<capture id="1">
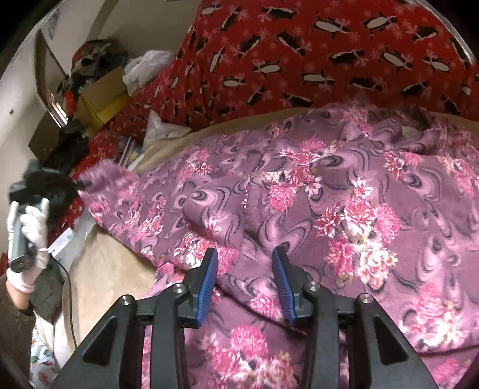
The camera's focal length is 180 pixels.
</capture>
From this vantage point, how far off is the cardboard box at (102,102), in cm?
53.8
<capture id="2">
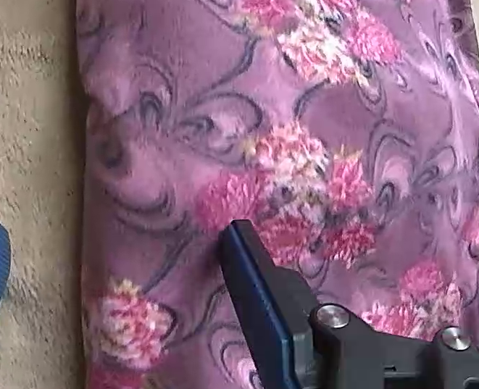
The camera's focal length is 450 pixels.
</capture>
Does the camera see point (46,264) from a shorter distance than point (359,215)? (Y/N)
Y.
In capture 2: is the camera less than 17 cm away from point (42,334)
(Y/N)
Y.
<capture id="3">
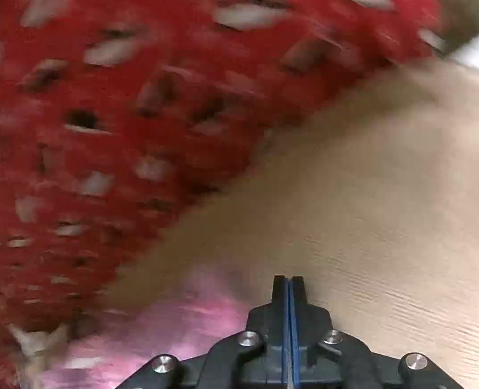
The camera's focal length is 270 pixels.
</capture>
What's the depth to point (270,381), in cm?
6.2
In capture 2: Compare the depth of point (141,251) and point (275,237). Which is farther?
point (275,237)
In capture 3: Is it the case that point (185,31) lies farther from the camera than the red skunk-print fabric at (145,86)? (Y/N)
N.
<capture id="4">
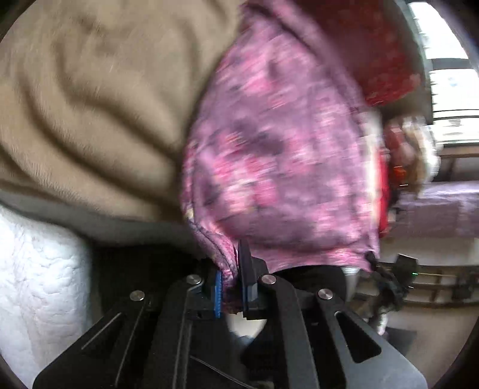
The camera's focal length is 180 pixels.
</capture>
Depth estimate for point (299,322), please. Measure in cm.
4.6
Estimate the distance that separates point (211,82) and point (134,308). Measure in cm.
14.8
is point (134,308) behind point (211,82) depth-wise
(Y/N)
N.
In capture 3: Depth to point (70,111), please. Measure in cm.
16.6
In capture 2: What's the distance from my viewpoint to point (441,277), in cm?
18.3
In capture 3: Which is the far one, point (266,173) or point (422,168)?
point (266,173)
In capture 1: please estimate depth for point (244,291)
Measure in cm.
10.2
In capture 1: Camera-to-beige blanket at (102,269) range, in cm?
21.8
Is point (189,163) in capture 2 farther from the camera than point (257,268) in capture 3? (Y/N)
N.
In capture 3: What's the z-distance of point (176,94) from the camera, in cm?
17.1
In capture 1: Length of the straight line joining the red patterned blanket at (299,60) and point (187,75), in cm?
24.4
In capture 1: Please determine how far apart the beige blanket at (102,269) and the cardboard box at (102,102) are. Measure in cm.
74.7
